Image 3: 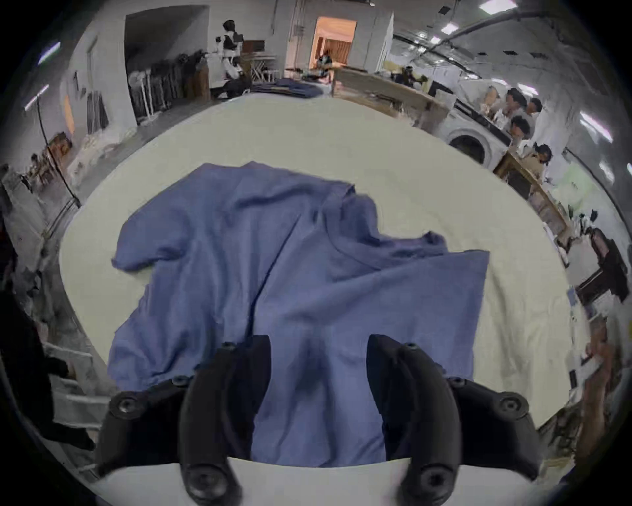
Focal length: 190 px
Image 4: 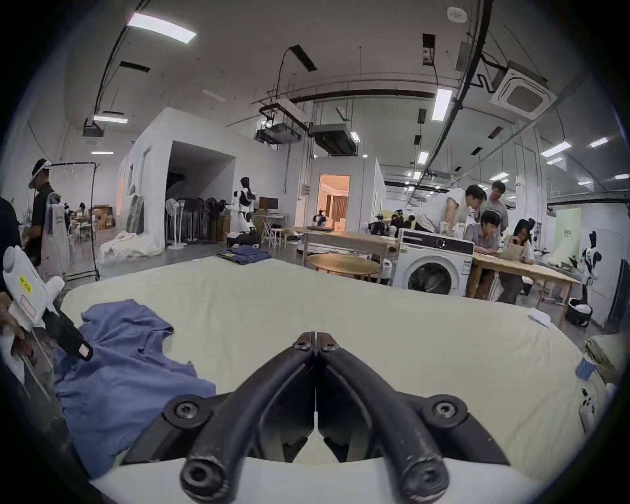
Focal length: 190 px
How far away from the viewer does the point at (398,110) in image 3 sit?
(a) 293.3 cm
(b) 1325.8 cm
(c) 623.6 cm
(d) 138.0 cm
(d)
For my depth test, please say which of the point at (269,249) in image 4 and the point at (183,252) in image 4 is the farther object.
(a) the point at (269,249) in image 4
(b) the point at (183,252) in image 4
(a)
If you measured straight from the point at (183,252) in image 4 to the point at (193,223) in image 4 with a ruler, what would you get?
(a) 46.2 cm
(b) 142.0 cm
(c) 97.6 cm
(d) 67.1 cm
(b)
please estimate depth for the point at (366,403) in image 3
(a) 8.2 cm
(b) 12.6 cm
(b)
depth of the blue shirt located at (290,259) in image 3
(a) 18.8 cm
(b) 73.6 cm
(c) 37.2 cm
(a)
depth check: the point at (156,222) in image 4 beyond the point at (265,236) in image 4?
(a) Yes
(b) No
(b)
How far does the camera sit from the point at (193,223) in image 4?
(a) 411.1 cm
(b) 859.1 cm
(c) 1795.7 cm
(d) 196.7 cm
(a)
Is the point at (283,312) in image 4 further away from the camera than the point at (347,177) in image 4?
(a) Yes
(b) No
(b)
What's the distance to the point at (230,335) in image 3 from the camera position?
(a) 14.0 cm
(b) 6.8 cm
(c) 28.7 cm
(a)
